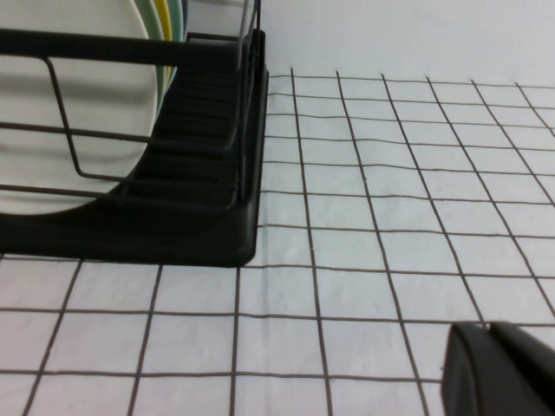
1. Find which of the point at (359, 175) and the point at (179, 280) lies farther from the camera. Answer in a sentence.
Of the point at (359, 175) and the point at (179, 280), the one farther from the camera is the point at (359, 175).
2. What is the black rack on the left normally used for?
It is normally used for holding washed dishes while they drain and dry.
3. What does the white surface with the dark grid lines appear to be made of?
It appears to be made of ceramic tiles with dark grout, or a material printed to resemble them.
4. Taking depth into account, what's the distance between the table located at (365, 260) and the point at (101, 92)? Answer in a sentence.
A string stretched from the table located at (365, 260) to the point at (101, 92) would measure 209 millimetres.
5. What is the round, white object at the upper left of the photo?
A plate.
